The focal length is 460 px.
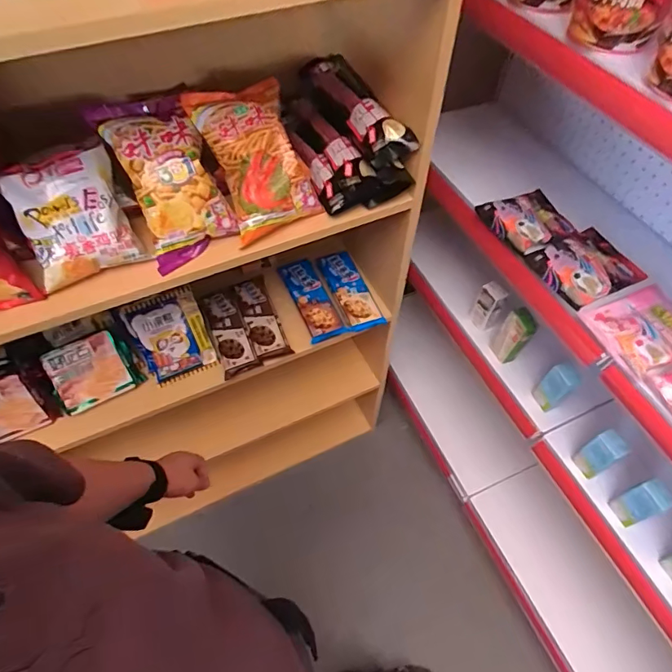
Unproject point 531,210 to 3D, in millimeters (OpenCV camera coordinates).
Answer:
(359, -230, 847)

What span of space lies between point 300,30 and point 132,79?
12.68 inches

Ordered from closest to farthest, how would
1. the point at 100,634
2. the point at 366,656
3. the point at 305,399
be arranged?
the point at 100,634
the point at 305,399
the point at 366,656

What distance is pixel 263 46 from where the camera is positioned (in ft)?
2.888

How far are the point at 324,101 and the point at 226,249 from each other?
326 mm

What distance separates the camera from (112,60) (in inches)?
30.96

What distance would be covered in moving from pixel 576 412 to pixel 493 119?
751 mm

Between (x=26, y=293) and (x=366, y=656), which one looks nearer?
(x=26, y=293)

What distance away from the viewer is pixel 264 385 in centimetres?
111.6

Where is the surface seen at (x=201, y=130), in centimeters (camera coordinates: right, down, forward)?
(-18.5, -28.3, 63.3)

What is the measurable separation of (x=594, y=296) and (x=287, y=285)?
1.920 ft

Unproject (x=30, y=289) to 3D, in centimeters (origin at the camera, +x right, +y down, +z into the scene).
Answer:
(-39.8, -6.0, 60.0)

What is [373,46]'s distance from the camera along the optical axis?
1026mm

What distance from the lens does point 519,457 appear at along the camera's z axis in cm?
133.1

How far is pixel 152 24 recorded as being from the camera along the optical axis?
406mm

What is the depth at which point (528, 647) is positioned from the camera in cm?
129.6

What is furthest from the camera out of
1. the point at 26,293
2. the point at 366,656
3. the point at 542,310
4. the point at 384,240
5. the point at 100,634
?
the point at 366,656

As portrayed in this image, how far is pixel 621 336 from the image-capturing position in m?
0.695

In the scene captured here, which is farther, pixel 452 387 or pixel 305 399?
pixel 452 387

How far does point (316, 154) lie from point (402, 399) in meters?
0.954

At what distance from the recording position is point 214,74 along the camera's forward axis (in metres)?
0.904

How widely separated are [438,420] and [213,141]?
117.7 centimetres

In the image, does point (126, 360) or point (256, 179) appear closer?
point (256, 179)
